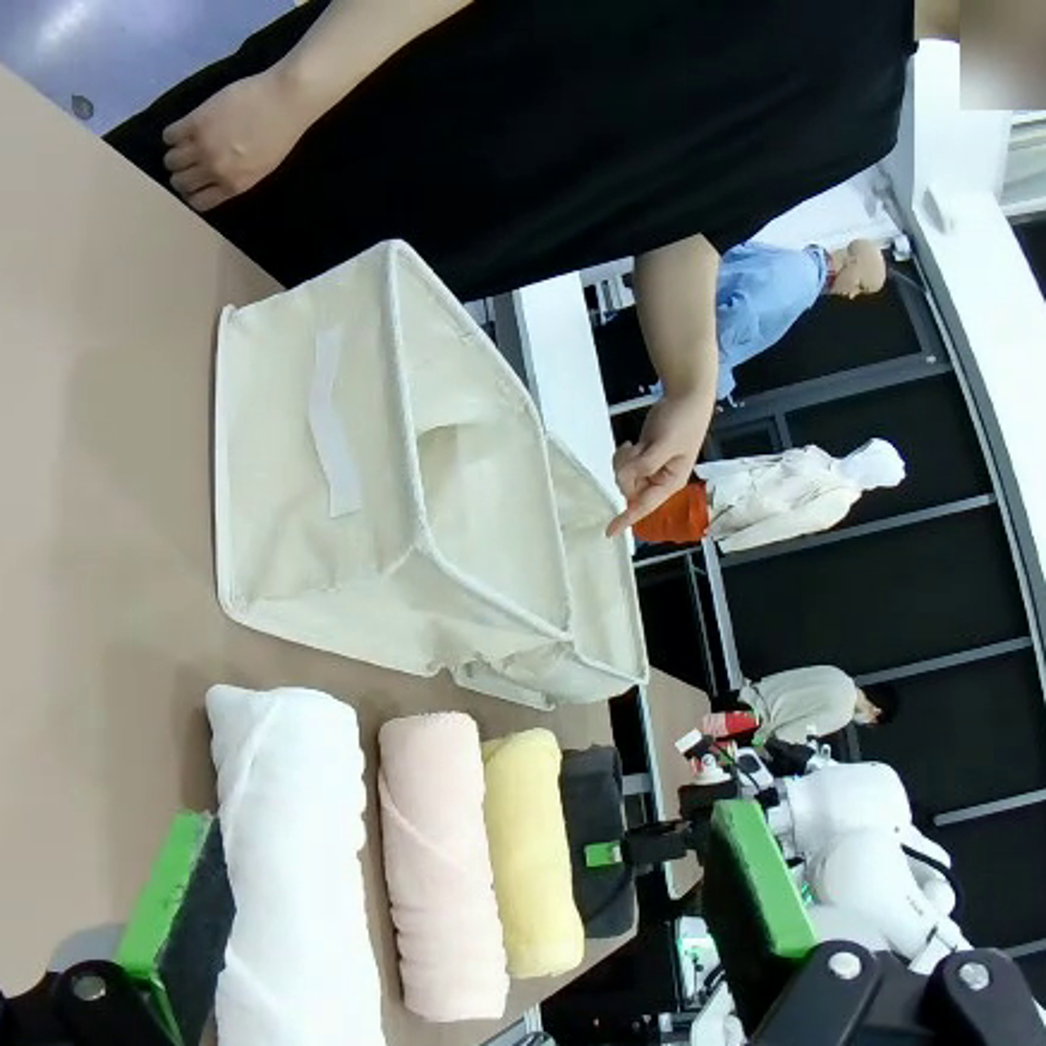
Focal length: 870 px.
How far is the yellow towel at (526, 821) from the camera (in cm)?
74.1
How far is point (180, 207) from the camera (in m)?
0.524
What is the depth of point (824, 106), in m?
0.570
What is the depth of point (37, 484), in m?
0.373
